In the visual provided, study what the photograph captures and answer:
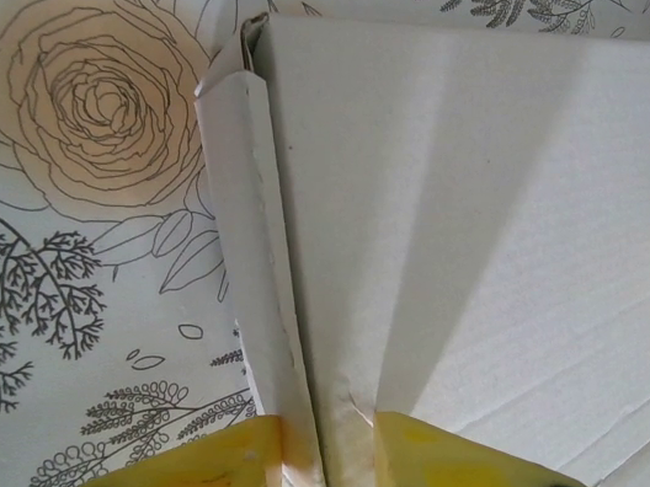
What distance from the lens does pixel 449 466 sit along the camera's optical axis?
0.229 ft

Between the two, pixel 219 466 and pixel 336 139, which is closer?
pixel 219 466

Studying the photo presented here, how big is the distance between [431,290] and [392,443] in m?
0.041

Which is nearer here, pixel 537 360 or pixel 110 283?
pixel 110 283

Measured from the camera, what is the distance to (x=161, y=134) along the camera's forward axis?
9.3 centimetres

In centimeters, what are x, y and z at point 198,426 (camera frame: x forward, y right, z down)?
(10.1, -2.7, 3.9)

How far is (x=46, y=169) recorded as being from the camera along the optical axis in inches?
3.26

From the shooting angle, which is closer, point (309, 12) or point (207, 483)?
point (207, 483)

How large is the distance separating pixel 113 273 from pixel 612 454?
0.611 feet

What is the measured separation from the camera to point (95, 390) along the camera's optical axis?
89 mm

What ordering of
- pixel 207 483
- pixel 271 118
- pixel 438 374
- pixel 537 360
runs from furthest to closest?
pixel 537 360, pixel 438 374, pixel 271 118, pixel 207 483

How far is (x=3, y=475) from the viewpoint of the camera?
0.081 meters

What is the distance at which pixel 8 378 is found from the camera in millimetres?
81

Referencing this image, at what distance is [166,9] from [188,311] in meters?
0.059

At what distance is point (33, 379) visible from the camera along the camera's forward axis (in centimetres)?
8.3

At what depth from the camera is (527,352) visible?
0.434 feet

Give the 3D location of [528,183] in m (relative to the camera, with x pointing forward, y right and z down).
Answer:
(0.126, 0.053, -0.015)

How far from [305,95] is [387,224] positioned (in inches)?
1.21

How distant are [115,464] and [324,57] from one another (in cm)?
9.0

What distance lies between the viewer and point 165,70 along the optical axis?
0.093 metres

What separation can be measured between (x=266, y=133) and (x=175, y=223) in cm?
2.6

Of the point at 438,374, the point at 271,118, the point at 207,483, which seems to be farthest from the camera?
the point at 438,374

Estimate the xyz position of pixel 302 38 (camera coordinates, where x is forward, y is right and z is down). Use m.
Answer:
(0.092, -0.004, -0.039)
